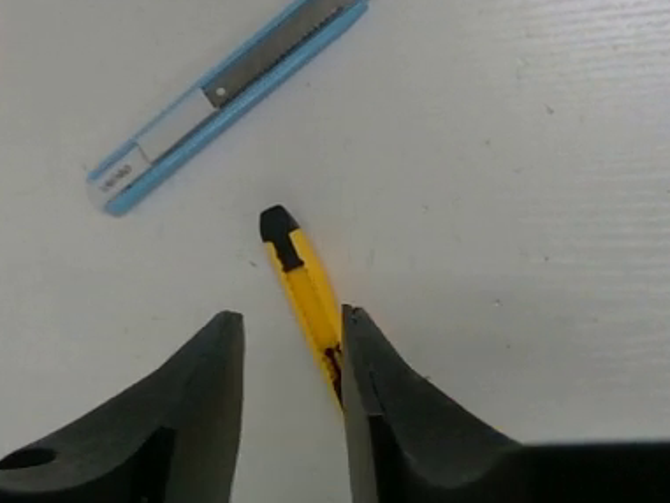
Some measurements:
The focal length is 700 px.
the depth at the spot at pixel (626, 80)? [centimeters] Reply in plain English.
Answer: Its depth is about 21.1 centimetres.
Is the distance from the camera to the spot at pixel (43, 389) greater than the distance to the spot at pixel (461, 58)? Write 1 for yes and 0 for no.
Answer: 1
How far back from the lens is the spot at pixel (201, 141)? [centimeters] Reply in plain English.
Answer: Around 24.9 centimetres.
What's the z-distance of the spot at pixel (247, 322) from the camera? [centimeters] Reply in plain English.
Answer: It's about 25.6 centimetres away.
Quick sanity check: the spot at pixel (656, 106) more than 10 centimetres out from the camera? Write 1 for yes and 0 for no.
Answer: 1
Looking at this photo, what's the depth of the spot at pixel (90, 51)? [centimeters] Reply in plain English.
Answer: I'd estimate 26.2 centimetres.
Determine the distance from the spot at pixel (90, 51) to the spot at pixel (626, 80). [centimeters] Reply in plain English.
Answer: About 19.1 centimetres.
